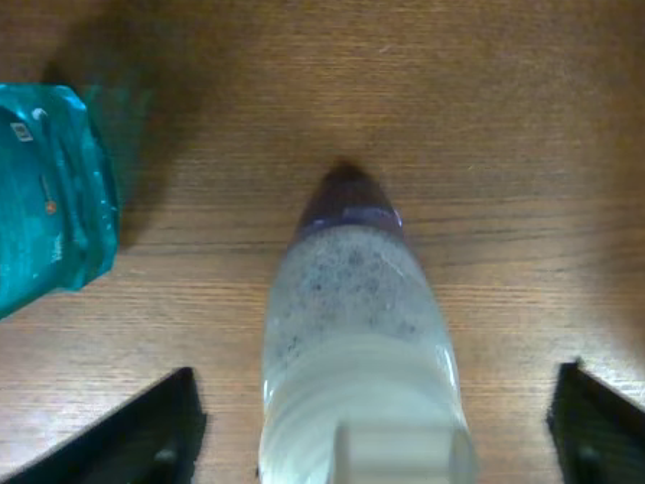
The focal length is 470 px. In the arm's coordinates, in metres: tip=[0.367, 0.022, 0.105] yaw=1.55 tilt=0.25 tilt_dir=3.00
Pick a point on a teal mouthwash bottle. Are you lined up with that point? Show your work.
Teal mouthwash bottle: pixel (19, 217)
Going straight down, the gripper lands at: (376, 391)
Offset right in the picture ≈ -0.105 m
Offset up in the picture ≈ 0.026 m
Picture right, in the arm's axes = (cos(yaw), sin(yaw)) = (cos(1.55), sin(1.55)) = (0.021, 1.000)
Picture up, in the arm's axes = (-sin(yaw), cos(yaw)) = (-1.000, 0.021)
Move = offset right × picture right + offset up × picture up = -0.105 × (0.021, 1.000) + 0.026 × (-1.000, 0.021) = (-0.028, -0.104) m
Goal = tip + move = (0.367, 0.022) + (-0.028, -0.104) = (0.339, -0.082) m
Length of the move = √((-0.028)² + (-0.104)²) = 0.108 m
Lined up (within 0.02 m)? 0.108 ≥ 0.02, so no
